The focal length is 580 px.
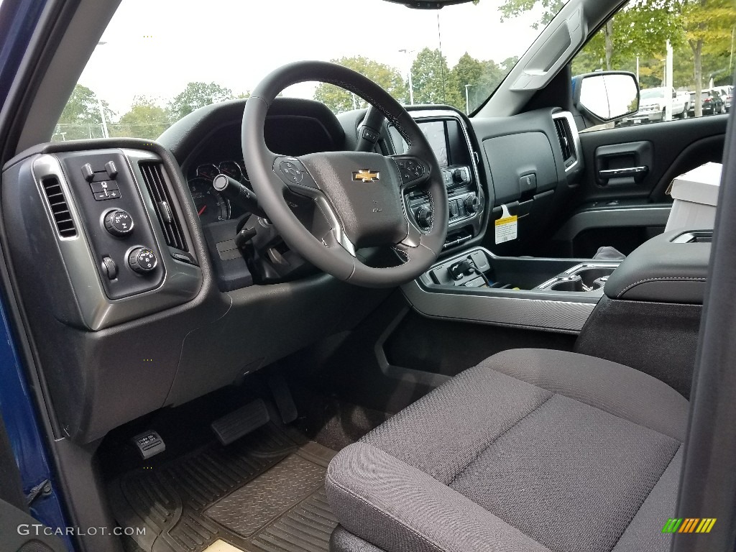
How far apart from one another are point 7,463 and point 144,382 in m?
0.27

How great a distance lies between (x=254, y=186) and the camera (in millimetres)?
1057

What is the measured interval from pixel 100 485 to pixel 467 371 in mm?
848

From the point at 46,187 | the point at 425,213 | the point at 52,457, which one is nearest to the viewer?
the point at 46,187

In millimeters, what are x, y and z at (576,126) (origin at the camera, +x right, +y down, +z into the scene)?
(976, -700, 2729)

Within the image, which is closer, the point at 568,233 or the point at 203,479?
the point at 203,479

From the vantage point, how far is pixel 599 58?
254 centimetres

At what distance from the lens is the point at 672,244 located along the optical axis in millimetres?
1312

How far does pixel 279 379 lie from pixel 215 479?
0.38 metres

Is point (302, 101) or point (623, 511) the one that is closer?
point (623, 511)

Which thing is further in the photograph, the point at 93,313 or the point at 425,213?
the point at 425,213

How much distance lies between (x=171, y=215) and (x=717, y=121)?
2.15 meters

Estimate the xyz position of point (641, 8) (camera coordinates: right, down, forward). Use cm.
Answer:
(106, -103, 226)

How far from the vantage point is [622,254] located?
82.1 inches

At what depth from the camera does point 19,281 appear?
1124mm

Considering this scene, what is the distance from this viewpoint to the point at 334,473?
888 mm

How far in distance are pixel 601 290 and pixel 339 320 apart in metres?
0.72

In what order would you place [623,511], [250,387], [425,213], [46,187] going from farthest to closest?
[250,387], [425,213], [46,187], [623,511]

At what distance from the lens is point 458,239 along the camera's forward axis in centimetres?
196

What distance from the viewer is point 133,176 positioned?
111 cm

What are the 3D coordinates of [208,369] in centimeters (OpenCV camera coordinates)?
(-37, 22, 136)

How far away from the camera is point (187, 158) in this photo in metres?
1.32

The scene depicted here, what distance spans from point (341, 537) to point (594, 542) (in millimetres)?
349
